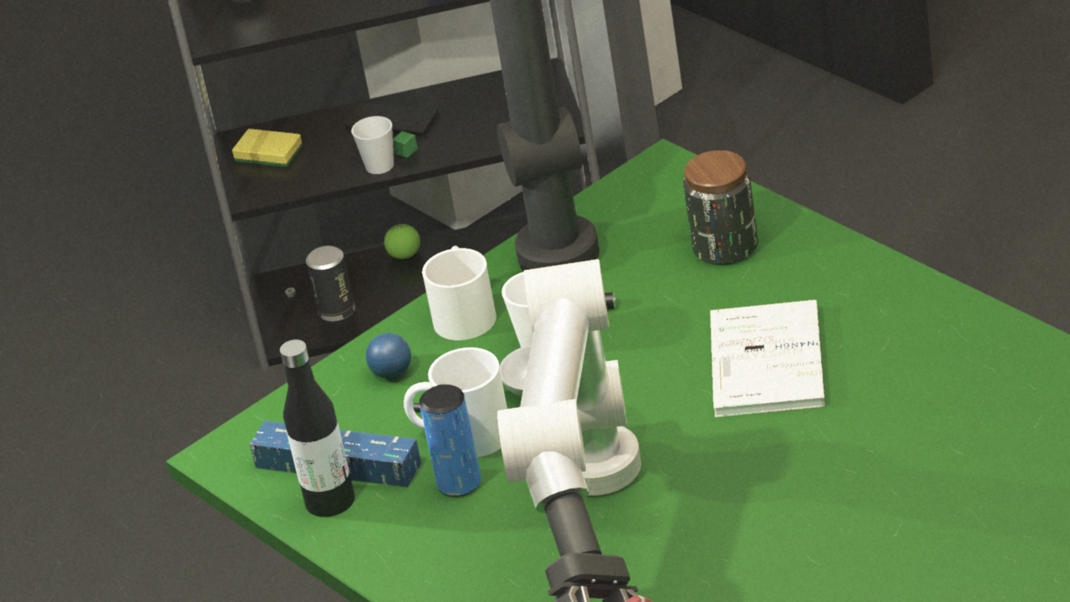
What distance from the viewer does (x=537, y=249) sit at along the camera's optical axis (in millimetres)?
3960

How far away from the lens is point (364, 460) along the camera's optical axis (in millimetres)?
3669

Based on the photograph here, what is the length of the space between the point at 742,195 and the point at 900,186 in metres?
1.69

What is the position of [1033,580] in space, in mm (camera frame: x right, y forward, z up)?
(546, 3391, -306)

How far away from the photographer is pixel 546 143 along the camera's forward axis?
151.85 inches

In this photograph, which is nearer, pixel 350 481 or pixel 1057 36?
pixel 350 481

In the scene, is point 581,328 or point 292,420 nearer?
point 581,328

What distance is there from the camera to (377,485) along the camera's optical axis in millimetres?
3685

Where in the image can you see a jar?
(720, 207)

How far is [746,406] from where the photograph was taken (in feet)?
12.09

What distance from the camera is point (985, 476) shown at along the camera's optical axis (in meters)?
3.54

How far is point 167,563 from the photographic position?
4984mm

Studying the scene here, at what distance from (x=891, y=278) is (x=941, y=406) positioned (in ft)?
0.86

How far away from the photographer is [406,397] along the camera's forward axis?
3692 mm

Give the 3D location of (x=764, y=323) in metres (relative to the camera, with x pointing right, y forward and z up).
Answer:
(0.282, 3.802, -0.027)

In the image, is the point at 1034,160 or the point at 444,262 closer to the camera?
the point at 444,262

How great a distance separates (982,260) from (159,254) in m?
1.50

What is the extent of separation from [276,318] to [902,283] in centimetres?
184.0

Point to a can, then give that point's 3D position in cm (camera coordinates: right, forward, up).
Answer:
(450, 440), at (-9.8, 359.1, -16.1)
